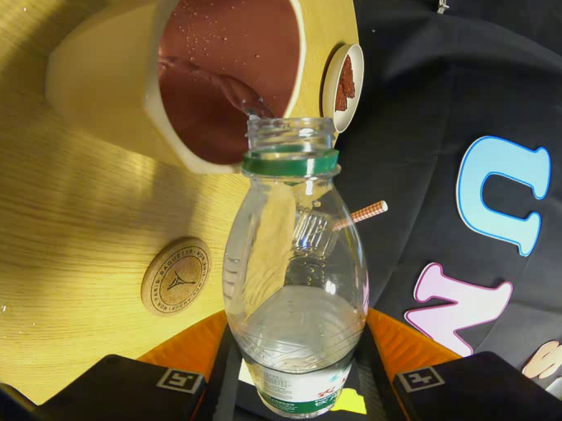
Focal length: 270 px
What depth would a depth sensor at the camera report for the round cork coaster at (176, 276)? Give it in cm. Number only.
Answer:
22.8
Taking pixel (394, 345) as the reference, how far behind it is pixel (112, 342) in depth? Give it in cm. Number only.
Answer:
8.4
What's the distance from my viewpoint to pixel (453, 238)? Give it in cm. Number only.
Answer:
54.6
